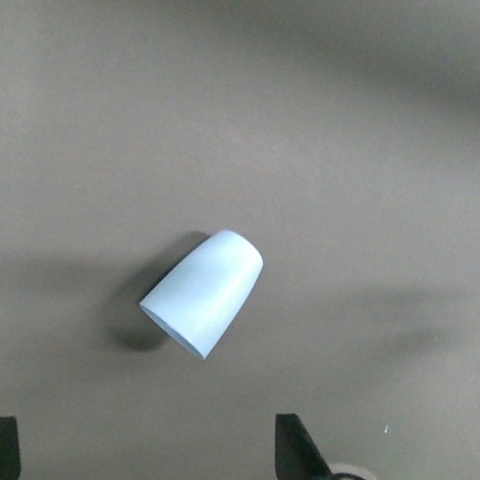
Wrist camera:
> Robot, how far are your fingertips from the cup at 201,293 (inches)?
roughly 8.5 in
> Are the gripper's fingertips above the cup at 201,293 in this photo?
no
